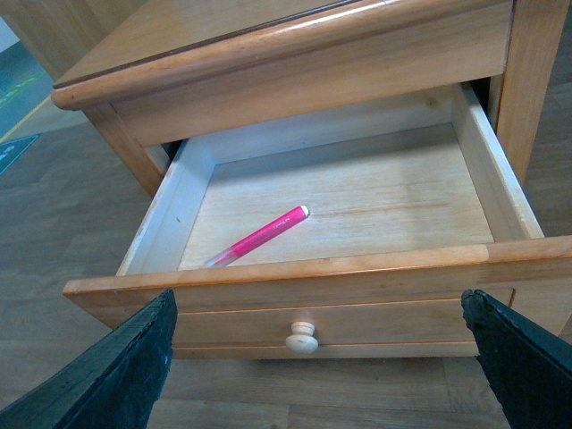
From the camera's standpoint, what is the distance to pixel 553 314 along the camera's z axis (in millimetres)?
236

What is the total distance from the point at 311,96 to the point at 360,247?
156 millimetres

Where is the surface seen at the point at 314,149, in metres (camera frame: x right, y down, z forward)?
(0.038, -0.096, 0.491)

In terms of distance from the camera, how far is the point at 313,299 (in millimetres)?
251

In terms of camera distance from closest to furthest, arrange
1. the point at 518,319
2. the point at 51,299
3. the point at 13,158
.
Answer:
the point at 518,319
the point at 51,299
the point at 13,158

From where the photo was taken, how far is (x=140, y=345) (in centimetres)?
7.8

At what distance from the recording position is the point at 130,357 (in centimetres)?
7.4

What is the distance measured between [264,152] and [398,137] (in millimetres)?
183

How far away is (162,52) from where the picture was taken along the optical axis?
0.32 meters

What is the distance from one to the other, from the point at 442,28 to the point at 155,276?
30.3cm

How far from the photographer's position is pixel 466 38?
0.956 ft

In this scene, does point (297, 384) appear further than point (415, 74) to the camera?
Yes

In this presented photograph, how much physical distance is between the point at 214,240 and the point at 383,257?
0.25 meters

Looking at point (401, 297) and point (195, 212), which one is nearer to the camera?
point (401, 297)

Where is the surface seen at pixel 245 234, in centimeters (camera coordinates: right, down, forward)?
(-4.9, 1.8, 42.0)

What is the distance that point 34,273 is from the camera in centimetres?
104.0

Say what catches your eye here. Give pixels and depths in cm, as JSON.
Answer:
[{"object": "knob", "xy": [302, 336], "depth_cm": 26.7}, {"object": "drawer", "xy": [314, 265], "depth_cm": 23.4}]

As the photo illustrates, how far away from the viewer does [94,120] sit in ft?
1.28
